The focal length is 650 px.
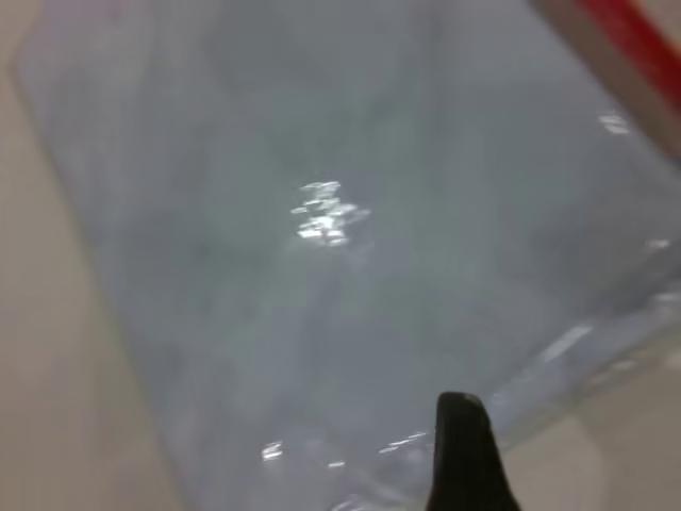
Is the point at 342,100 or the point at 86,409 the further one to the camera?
the point at 86,409

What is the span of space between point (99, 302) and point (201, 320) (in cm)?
7.4

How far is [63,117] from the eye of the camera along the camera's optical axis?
1.119ft

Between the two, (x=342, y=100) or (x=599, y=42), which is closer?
(x=599, y=42)

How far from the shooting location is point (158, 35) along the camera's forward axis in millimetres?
297

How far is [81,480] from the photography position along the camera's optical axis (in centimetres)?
32.4

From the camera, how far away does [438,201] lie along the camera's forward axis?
209 millimetres

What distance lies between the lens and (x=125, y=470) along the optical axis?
0.30 metres

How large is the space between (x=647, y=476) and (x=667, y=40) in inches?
4.52

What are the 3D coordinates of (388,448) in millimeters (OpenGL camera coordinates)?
(18, -63, -217)

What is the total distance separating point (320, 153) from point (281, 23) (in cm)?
5.7

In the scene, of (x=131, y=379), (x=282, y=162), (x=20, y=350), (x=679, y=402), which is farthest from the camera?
(x=20, y=350)

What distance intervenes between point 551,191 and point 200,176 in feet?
0.49

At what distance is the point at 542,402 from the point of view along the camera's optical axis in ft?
0.62

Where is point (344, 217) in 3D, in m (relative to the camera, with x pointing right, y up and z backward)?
(0.003, 0.015, -0.231)

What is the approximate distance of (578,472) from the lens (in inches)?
7.16

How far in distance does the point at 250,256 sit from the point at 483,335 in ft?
0.33

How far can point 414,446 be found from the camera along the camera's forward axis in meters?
0.21

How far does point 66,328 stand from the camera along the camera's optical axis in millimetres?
333

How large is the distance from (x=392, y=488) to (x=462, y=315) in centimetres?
6.3

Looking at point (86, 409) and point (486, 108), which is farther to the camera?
point (86, 409)

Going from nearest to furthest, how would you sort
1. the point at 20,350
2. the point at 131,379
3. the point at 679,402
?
the point at 679,402, the point at 131,379, the point at 20,350

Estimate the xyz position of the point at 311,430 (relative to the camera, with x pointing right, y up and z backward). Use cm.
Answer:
(-0.9, -6.2, -23.6)
